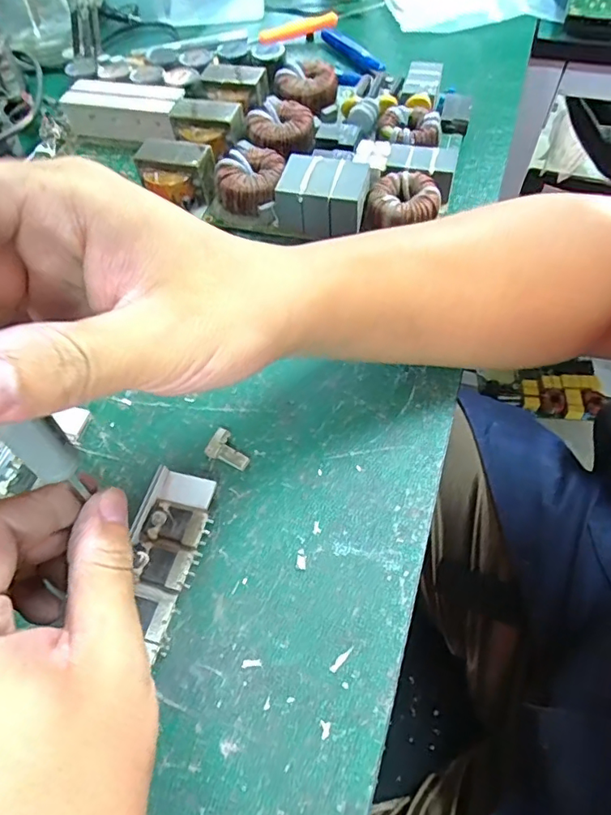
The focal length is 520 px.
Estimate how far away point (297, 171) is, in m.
0.391
